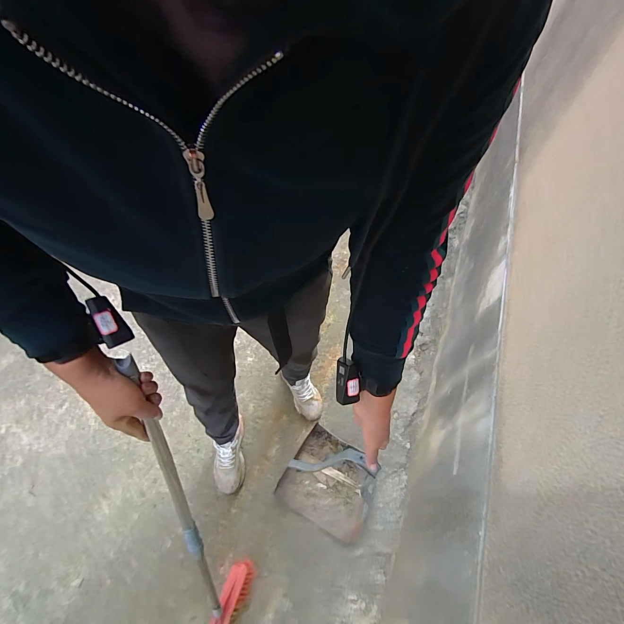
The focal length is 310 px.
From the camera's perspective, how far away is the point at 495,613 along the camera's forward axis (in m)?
0.475

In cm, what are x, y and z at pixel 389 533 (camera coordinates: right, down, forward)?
(24.9, 70.6, 98.8)

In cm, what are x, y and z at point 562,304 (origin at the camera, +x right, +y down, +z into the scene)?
(48.5, -1.4, 59.8)

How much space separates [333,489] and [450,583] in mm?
522

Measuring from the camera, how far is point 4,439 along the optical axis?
1125mm

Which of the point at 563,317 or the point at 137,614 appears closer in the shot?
the point at 563,317

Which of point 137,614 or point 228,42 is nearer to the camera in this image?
point 228,42

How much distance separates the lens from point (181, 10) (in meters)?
0.134

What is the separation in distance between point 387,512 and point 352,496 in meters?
0.121

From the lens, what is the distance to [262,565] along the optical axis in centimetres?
96.1

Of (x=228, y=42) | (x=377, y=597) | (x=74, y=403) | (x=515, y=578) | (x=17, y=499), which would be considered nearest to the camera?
(x=228, y=42)

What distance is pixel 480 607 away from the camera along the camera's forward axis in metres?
0.510

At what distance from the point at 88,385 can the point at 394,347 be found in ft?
1.294

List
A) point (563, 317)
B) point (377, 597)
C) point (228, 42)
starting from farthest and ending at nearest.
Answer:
1. point (377, 597)
2. point (563, 317)
3. point (228, 42)

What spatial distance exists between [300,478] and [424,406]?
1.751 feet

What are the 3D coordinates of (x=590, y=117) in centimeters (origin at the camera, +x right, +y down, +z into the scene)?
(70.8, -49.4, 78.5)

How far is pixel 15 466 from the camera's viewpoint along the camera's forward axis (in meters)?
1.081

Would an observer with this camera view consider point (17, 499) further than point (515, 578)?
Yes

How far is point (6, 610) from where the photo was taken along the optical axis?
0.888 meters

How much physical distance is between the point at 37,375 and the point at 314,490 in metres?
1.200

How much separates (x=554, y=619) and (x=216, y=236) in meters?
0.584

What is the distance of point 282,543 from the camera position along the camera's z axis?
994 mm

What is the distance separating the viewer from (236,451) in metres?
1.083
